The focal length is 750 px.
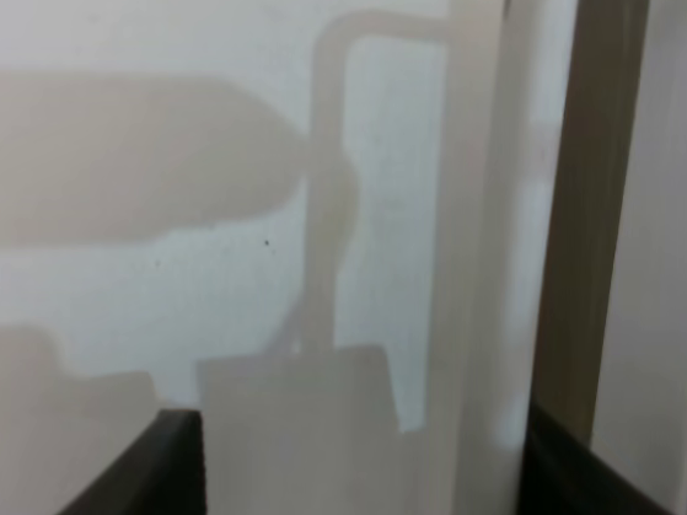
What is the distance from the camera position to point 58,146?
132mm

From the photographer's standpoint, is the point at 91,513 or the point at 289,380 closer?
the point at 91,513

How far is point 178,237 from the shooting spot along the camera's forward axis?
14.1cm

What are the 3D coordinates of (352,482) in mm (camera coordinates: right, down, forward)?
(2, 48, 161)

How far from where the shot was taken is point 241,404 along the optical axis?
151mm

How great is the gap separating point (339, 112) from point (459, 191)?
0.107 feet

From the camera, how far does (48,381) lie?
0.138 meters

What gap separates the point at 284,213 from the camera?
14.6cm

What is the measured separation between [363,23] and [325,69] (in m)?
0.012

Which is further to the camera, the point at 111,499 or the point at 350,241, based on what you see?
the point at 350,241

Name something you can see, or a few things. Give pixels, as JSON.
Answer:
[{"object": "handle", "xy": [484, 268]}]

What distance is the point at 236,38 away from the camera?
13.7cm

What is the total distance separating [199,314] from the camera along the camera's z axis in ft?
0.477

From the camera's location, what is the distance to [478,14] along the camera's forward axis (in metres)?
0.156

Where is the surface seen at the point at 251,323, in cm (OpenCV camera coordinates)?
(-1.8, 1.3, 14.9)

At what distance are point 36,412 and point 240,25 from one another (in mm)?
80

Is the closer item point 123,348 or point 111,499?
point 111,499
